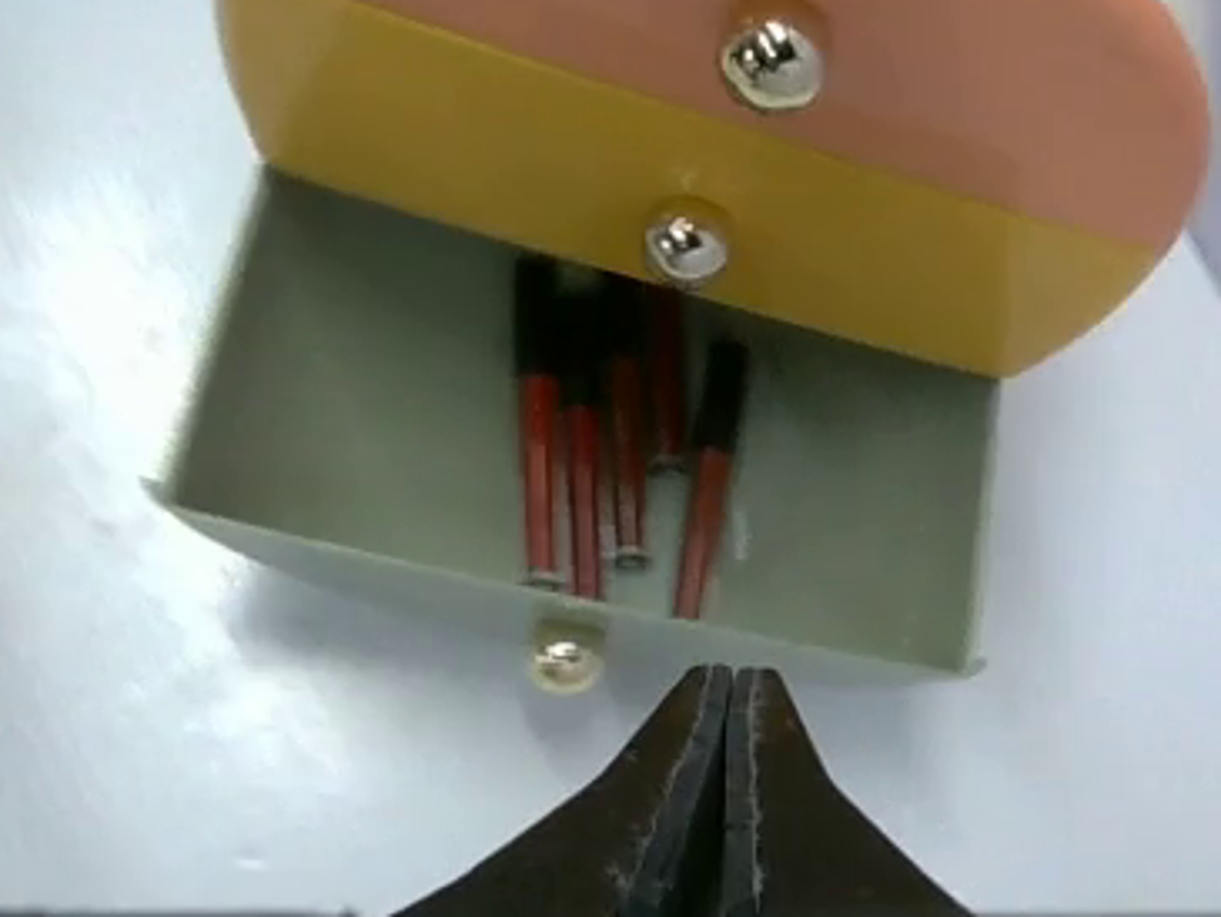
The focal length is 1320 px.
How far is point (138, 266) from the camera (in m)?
0.41
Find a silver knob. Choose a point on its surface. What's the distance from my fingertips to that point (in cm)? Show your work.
Where the fingertips would meet: at (730, 698), depth ≈ 14.9 cm
Silver knob: at (771, 55), depth ≈ 25.2 cm
Ahead = object depth − fingertip depth = 25.2 − 14.9 = 10.3 cm
Right of the fingertips ≈ 0.4 cm
Down from the fingertips ≈ -11.0 cm
Straight-line distance = √(ahead² + right² + down²) = √(10.3² + 0.4² + (-11.0)²) = 15.1 cm
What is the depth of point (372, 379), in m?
0.39
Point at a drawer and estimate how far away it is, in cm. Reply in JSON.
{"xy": [346, 436], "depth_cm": 38.1}
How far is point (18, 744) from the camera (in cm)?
36.9
